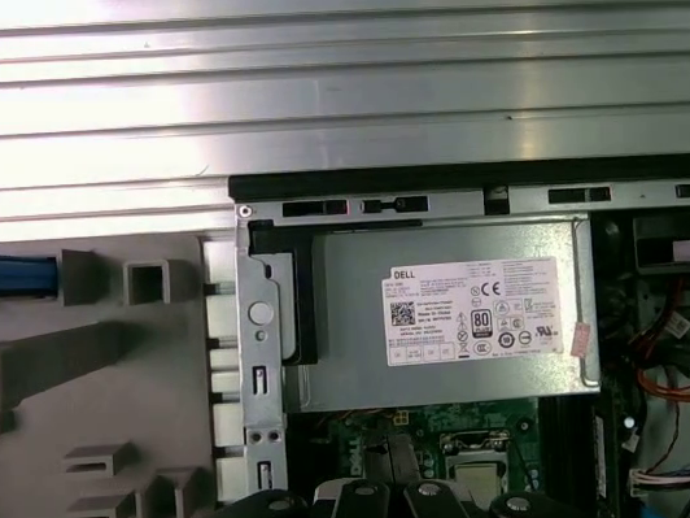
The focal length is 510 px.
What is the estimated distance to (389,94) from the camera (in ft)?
1.258

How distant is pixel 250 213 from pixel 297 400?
0.268 ft

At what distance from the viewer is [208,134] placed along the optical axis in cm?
38.3

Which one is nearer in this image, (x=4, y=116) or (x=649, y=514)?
(x=649, y=514)

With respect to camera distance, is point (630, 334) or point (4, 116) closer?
point (630, 334)

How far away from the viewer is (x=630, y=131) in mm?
382

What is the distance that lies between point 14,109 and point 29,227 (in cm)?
8.9

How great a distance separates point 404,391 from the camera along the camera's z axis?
0.725 ft

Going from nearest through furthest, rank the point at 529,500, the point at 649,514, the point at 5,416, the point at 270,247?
1. the point at 529,500
2. the point at 270,247
3. the point at 649,514
4. the point at 5,416

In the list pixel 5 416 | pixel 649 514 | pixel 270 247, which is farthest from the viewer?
pixel 5 416

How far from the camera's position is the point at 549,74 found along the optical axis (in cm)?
38.4

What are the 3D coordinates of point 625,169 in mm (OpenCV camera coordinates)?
(119, -38, 212)

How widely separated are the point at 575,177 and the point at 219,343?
10.61 inches

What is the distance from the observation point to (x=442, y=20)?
385 mm

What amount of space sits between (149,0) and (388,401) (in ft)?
1.136

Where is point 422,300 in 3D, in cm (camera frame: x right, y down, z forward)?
(3.3, 1.8, 22.1)

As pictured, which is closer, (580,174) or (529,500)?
(529,500)

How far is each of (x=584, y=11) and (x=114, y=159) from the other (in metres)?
0.374

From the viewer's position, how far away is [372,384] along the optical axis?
22.1 cm

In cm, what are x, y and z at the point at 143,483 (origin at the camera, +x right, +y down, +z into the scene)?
(-14.5, 16.1, 37.1)

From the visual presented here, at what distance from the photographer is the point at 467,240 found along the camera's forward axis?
222 millimetres

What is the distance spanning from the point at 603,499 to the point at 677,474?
0.159ft

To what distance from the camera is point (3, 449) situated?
371mm
